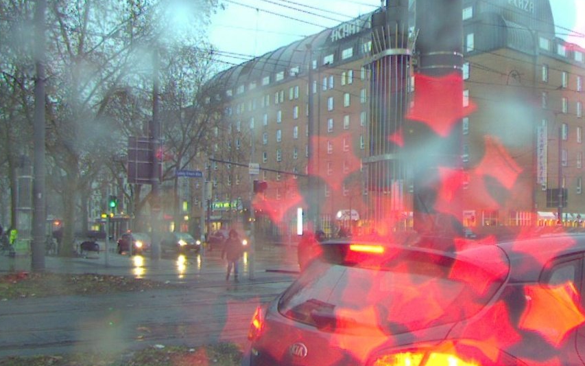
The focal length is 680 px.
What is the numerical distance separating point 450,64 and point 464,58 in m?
0.14

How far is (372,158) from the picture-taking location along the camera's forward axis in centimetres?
625

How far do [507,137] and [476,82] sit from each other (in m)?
6.43

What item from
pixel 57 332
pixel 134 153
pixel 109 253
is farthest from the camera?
pixel 134 153

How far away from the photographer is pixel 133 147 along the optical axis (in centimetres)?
3803

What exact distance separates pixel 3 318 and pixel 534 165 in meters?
67.0

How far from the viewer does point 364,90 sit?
648 cm

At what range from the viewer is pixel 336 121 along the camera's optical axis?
6327 mm

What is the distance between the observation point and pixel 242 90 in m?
21.1

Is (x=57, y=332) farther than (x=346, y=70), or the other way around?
(x=57, y=332)

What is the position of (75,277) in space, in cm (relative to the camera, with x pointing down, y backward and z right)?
(255, -1866, -612)

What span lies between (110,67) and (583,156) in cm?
6163

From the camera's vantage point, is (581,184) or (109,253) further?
(581,184)

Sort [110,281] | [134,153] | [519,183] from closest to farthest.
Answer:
[110,281]
[134,153]
[519,183]

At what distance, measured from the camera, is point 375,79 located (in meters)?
6.27

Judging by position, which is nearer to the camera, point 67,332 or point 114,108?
point 67,332

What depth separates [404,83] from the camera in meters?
6.23

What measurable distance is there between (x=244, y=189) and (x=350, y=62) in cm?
1515

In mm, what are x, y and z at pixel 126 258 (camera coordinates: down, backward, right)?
(4092, -37618, -9373)

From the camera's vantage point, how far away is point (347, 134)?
21.0 feet

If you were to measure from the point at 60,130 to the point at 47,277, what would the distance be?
57.5 feet

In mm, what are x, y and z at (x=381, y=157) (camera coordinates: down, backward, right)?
(-214, -6113, 794)

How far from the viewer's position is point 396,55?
617 centimetres
